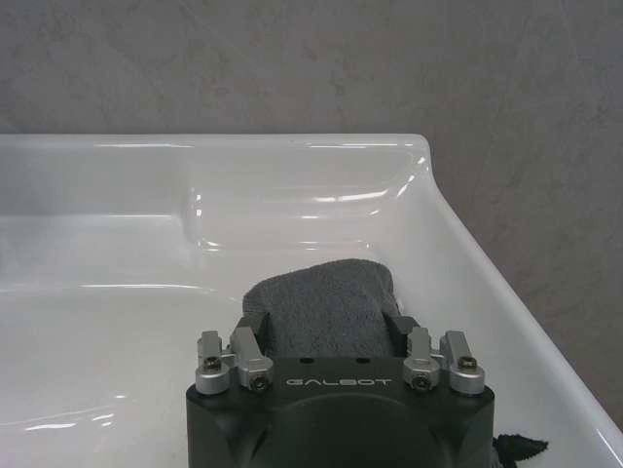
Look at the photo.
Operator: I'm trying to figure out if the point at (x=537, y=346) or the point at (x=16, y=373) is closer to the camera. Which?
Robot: the point at (x=537, y=346)
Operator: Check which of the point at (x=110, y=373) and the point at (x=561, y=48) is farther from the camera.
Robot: the point at (x=561, y=48)
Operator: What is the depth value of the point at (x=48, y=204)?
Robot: 0.341 metres
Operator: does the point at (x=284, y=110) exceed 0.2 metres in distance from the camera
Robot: yes
